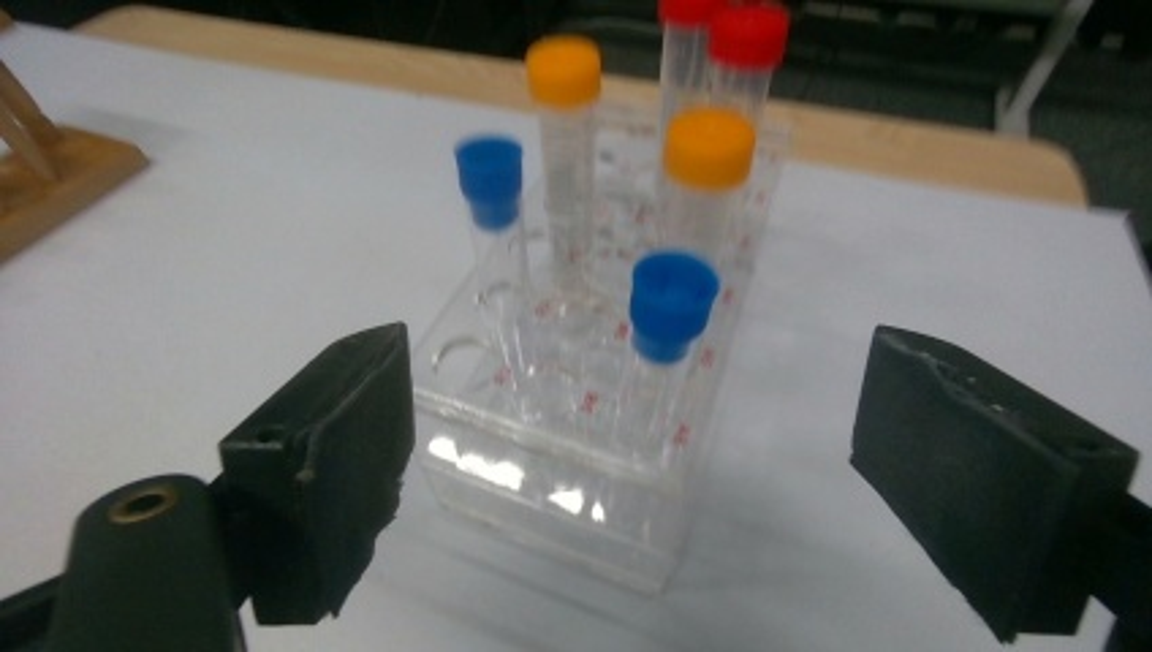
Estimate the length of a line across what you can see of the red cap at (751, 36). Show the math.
Real span: about 2.0 cm
Edges: (710, 36), (786, 36)
Span in the image = 786 - 710 = 76 px
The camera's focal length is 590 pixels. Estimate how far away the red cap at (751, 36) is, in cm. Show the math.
Distance from the camera = focal length * real span / span in the image = 590 * 2.0 / 76 = 15.5 cm
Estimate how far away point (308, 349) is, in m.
0.256
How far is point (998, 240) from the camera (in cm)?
28.3
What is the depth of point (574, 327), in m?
0.168
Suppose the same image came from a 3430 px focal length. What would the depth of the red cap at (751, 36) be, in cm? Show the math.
Distance from the camera = focal length * real span / span in the image = 3430 * 2.0 / 76 = 90.3 cm
